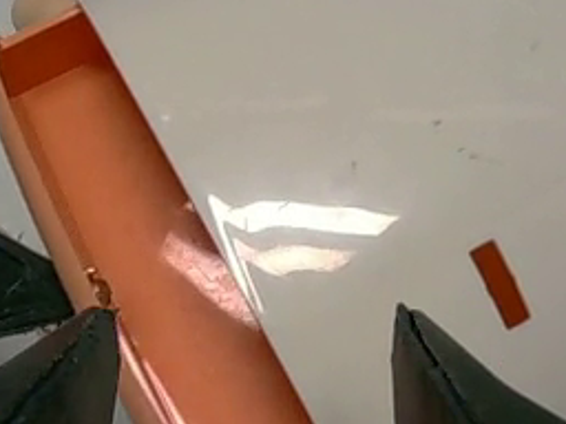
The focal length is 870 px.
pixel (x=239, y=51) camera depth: 22.7 centimeters
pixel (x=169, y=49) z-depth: 23.0 centimeters
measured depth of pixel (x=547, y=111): 21.7 centimeters
